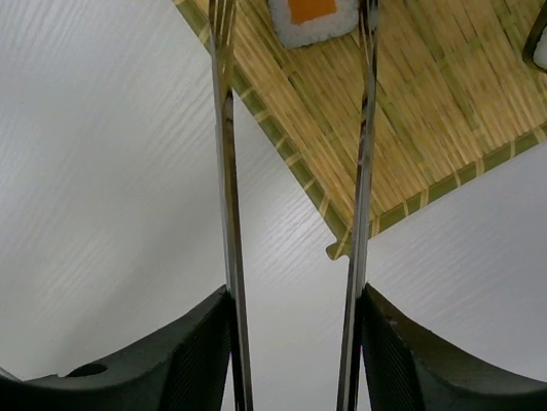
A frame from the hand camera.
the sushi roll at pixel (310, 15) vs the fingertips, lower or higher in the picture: higher
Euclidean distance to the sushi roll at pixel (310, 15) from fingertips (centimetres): 12.8
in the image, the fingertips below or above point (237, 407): above
